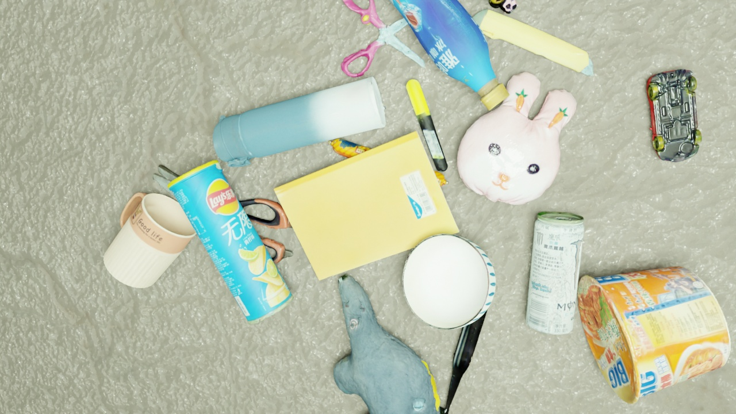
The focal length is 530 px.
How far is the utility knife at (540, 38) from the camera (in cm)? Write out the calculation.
Edges: (472, 16), (592, 63)
True size across the line of sight ≈ 15.4 cm
Size in the image = √((592 − 472)² + (63 − 16)²) = 129 px
Depth = focal length × true size ÷ size in the image = 530 × 15.4 ÷ 129 = 63.3 cm
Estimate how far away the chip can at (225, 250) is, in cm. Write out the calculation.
Edges: (161, 165), (260, 319)
True size across the line of sight ≈ 24.1 cm
Size in the image = √((260 − 161)² + (319 − 165)²) = 183 px
Depth = focal length × true size ÷ size in the image = 530 × 24.1 ÷ 183 = 69.8 cm
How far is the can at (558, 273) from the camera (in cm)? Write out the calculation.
Edges: (560, 212), (548, 333)
True size across the line of sight ≈ 15.3 cm
Size in the image = √((560 − 548)² + (333 − 212)²) = 122 px
Depth = focal length × true size ÷ size in the image = 530 × 15.3 ÷ 122 = 66.5 cm
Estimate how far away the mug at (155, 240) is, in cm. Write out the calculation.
Edges: (177, 201), (114, 278)
True size across the line of sight ≈ 13.8 cm
Size in the image = √((177 − 114)² + (278 − 201)²) = 99 px
Depth = focal length × true size ÷ size in the image = 530 × 13.8 ÷ 99 = 73.9 cm
